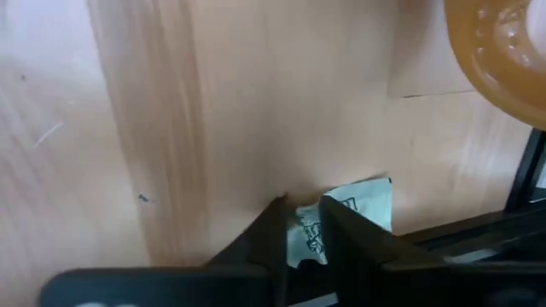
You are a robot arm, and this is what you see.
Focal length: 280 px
depth of pixel x=182, y=85 - 9.1 cm
depth reading for pixel x=455, y=122 - 13.5 cm
pixel x=250, y=152 or pixel x=100, y=48 farther away - pixel x=250, y=152
pixel x=123, y=190 depth - 9.7 cm
pixel x=369, y=227 z distance from camera - 7.7 cm
pixel x=363, y=38 distance from viewpoint - 10.6 cm
